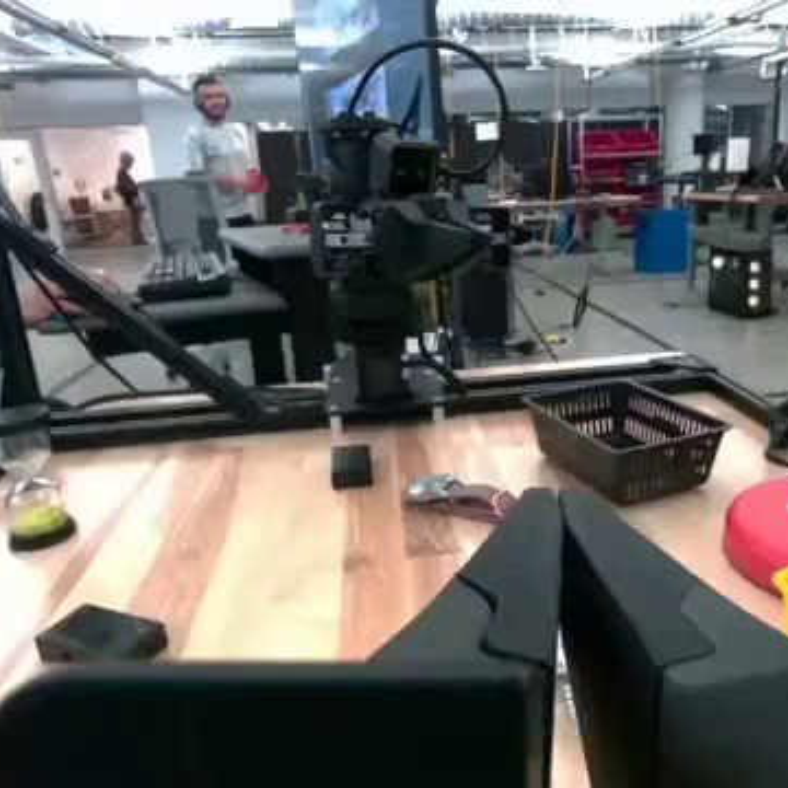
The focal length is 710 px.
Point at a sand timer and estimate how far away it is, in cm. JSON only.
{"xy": [14, 427], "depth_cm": 49.8}
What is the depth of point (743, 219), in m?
4.915
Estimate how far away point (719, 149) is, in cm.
469.3
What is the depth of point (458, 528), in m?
0.528
